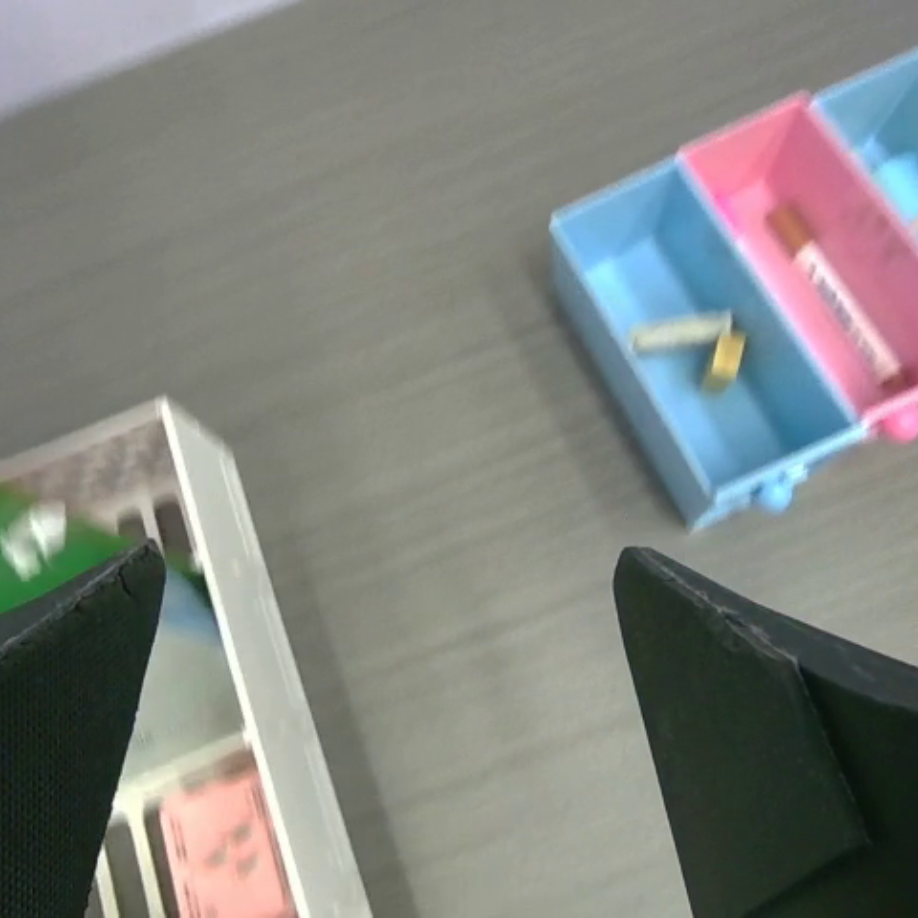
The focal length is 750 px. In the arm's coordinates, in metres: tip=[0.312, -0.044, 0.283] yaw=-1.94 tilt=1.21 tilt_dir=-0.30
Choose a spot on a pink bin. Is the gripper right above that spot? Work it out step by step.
Pink bin: pixel (779, 157)
Where the gripper would land: (482, 656)
Offset right in the image: about 0.177 m
Offset up in the image: about 0.264 m
Image right, in the arm's axes = (cos(yaw), sin(yaw)) = (cos(-1.94), sin(-1.94)) = (-0.361, -0.933)
Image up, in the arm's axes = (-sin(yaw), cos(yaw)) = (0.933, -0.361)
Move = offset right * image right + offset up * image up = 0.177 * (-0.361, -0.933) + 0.264 * (0.933, -0.361) = (0.182, -0.260) m
Goal = tip + move = (0.312, -0.044) + (0.182, -0.260) = (0.494, -0.304) m
Distance to move = sqrt(0.182^2 + (-0.260)^2) = 0.317 m
Lined up (within 0.02 m)? 0.317 >= 0.02, so no
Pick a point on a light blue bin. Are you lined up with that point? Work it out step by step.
Light blue bin: pixel (643, 253)
Where the gripper would land: (482, 656)
Offset right in the image: about 0.104 m
Offset up in the image: about 0.231 m
Image right, in the arm's axes = (cos(yaw), sin(yaw)) = (cos(-1.94), sin(-1.94)) = (-0.361, -0.933)
Image up, in the arm's axes = (-sin(yaw), cos(yaw)) = (0.933, -0.361)
Move = offset right * image right + offset up * image up = 0.104 * (-0.361, -0.933) + 0.231 * (0.933, -0.361) = (0.178, -0.180) m
Goal = tip + move = (0.312, -0.044) + (0.178, -0.180) = (0.490, -0.224) m
Distance to move = sqrt(0.178^2 + (-0.180)^2) = 0.253 m
Lined up (within 0.02 m)? 0.253 >= 0.02, so no
